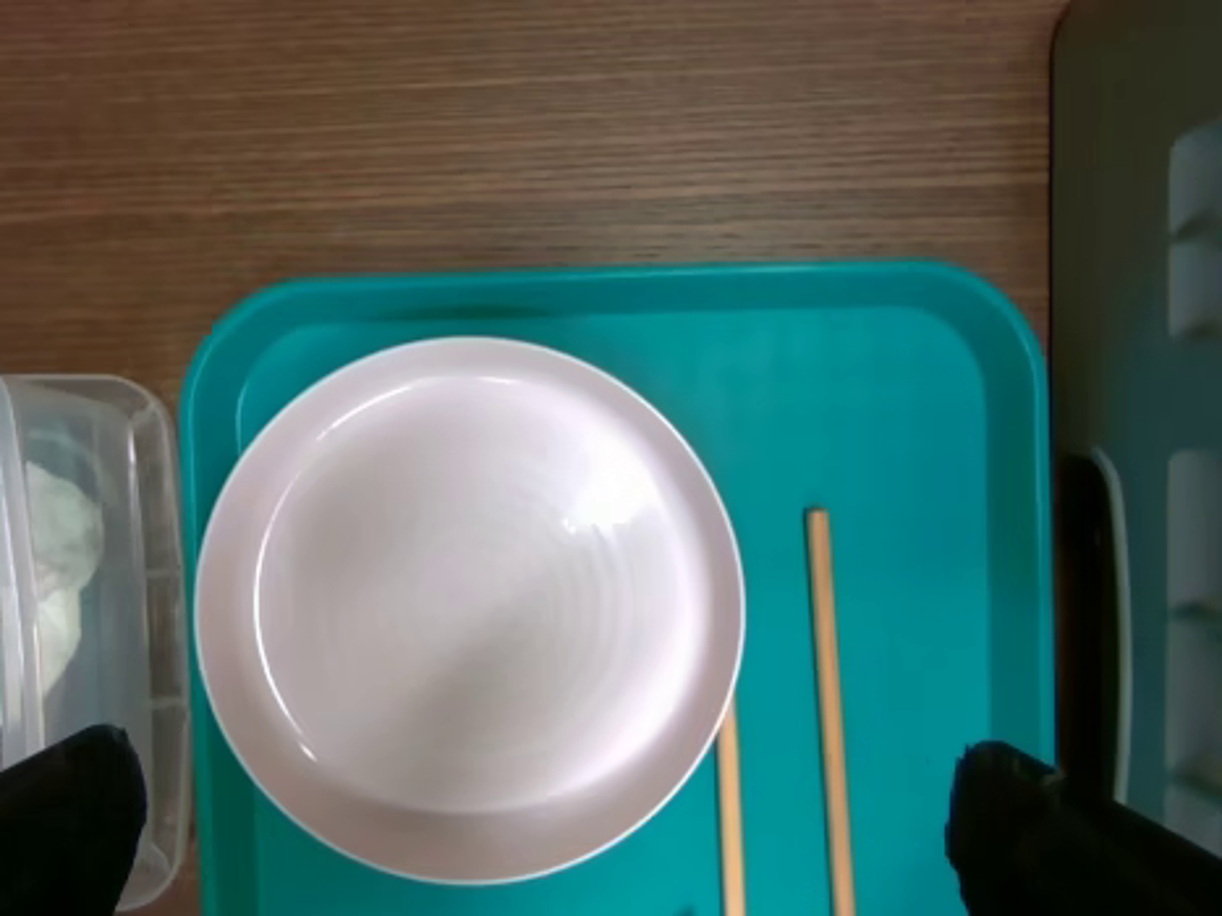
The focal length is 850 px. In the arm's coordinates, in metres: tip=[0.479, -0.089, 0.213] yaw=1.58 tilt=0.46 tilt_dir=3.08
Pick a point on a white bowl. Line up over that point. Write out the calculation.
White bowl: pixel (474, 584)
Spot straight below the gripper: (526, 566)
Offset right in the image ≈ -0.018 m
Offset up in the image ≈ -0.007 m
Image right, in the arm's axes = (cos(yaw), sin(yaw)) = (cos(1.58), sin(1.58)) = (-0.009, 1.000)
Image up, in the arm's axes = (-sin(yaw), cos(yaw)) = (-1.000, -0.009)
Move = offset right × image right + offset up × image up = -0.018 × (-0.009, 1.000) + (-0.007) × (-1.000, -0.009) = (0.007, -0.018) m
Goal = tip + move = (0.479, -0.089) + (0.007, -0.018) = (0.486, -0.107) m
Length of the move = √(0.007² + (-0.018)²) = 0.019 m
Lined up before the move (within 0.02 m)? 0.019 < 0.02, so yes
